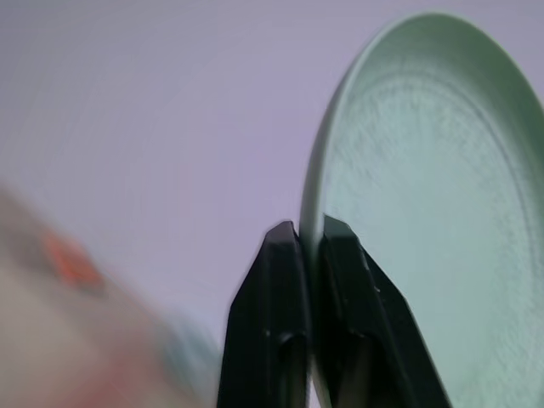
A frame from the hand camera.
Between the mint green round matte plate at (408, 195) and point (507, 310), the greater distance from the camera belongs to point (507, 310).
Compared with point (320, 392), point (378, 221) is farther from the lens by 5.3 centimetres.
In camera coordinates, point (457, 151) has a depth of 15.8 centimetres.
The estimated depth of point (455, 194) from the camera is 15.4 centimetres.
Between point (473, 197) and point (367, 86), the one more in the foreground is point (367, 86).
